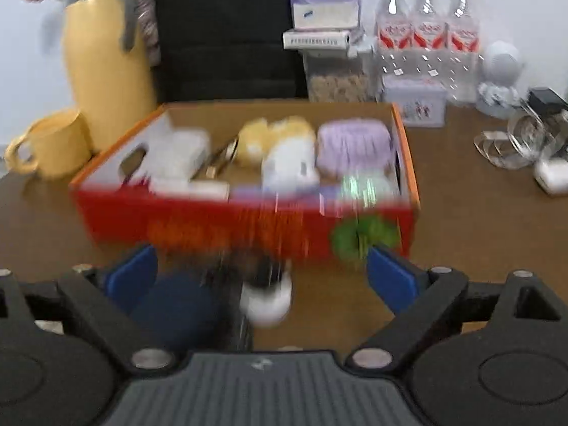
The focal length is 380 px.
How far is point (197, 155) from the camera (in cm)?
47.4
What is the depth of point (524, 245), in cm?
29.8
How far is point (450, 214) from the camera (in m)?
0.36
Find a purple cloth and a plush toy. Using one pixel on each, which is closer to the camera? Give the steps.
Purple cloth: pixel (351, 144), depth ≈ 41.3 cm
Plush toy: pixel (257, 135), depth ≈ 45.6 cm
Compare the depths: 41.3 < 45.6
Closer: purple cloth
